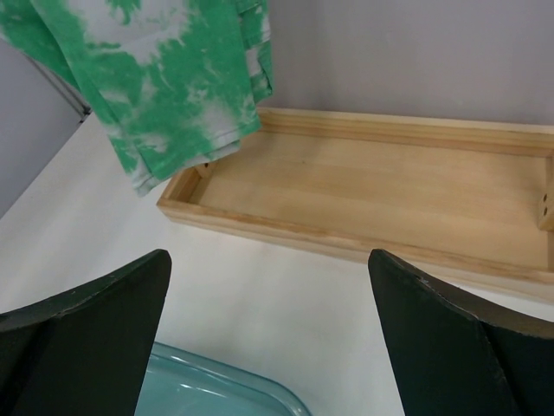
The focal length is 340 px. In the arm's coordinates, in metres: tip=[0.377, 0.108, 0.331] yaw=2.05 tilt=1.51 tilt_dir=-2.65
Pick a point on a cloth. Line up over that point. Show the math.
Cloth: at (174, 74)
Going straight down, the gripper lands at: (330, 383)
Gap right in the image ~ -0.112 m
Gap up in the image ~ 0.245 m
Image right, in the arm's axes = (cos(yaw), sin(yaw)) = (cos(2.05), sin(2.05)) = (-0.461, 0.887)
Image up, in the arm's axes = (-sin(yaw), cos(yaw)) = (-0.887, -0.461)
Move = gap right * image right + gap up * image up = -0.112 * (-0.461, 0.887) + 0.245 * (-0.887, -0.461) = (-0.166, -0.212) m
Target = tip + move = (0.377, 0.108) + (-0.166, -0.212) = (0.211, -0.104) m
Distance to move = sqrt((-0.166)**2 + (-0.212)**2) = 0.269 m
Lined up to begin with (within 0.02 m)? 0.269 >= 0.02, so no
